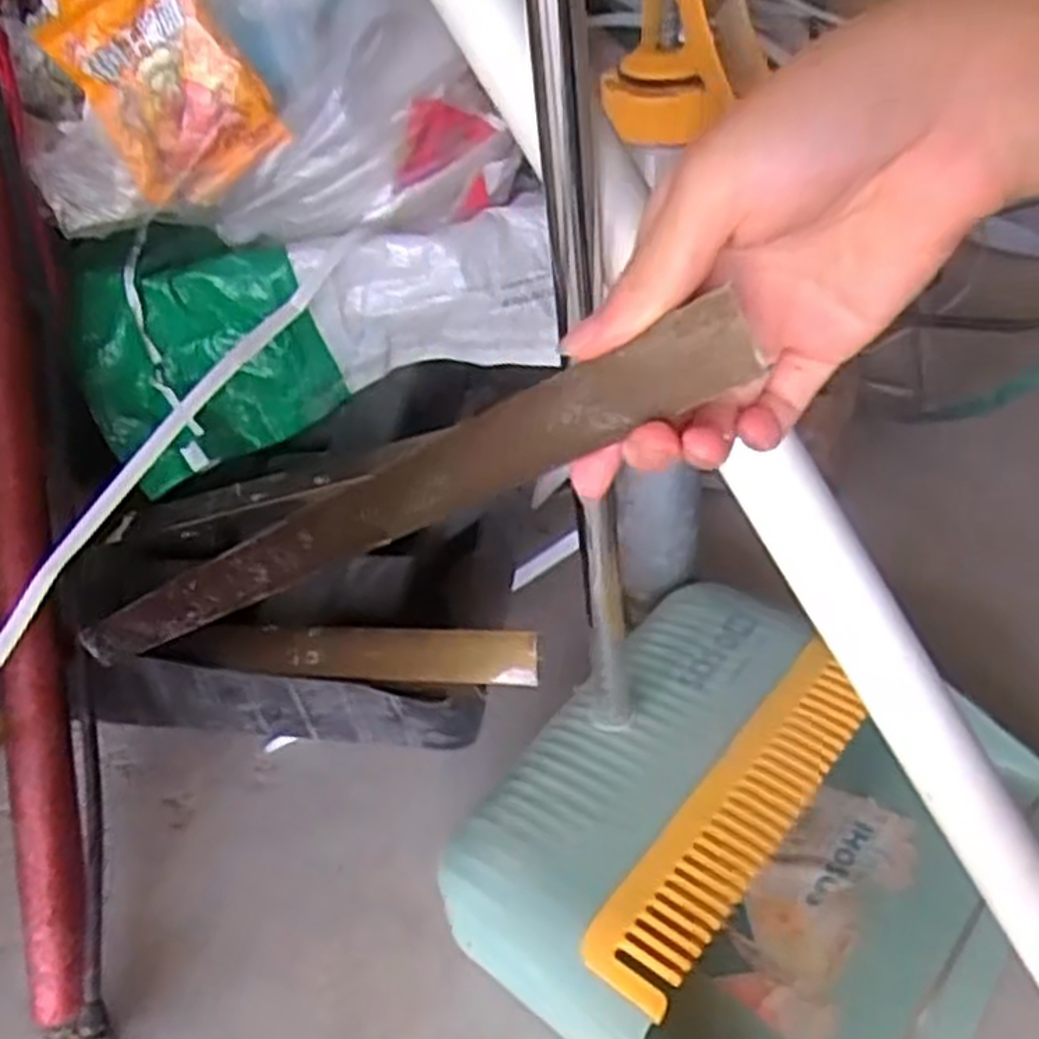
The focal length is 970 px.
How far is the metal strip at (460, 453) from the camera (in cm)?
37.5
